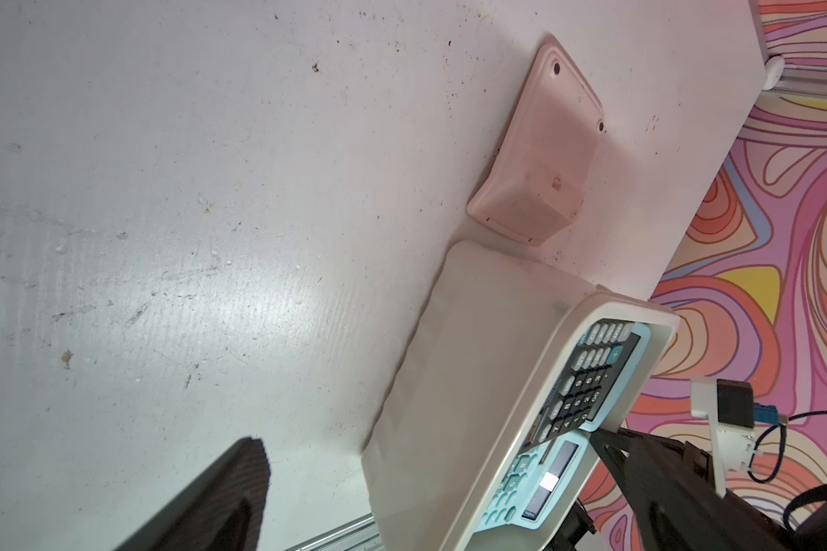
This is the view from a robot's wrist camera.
The straight-line distance between the gripper tips and the pink case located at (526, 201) is 23.8 centimetres.
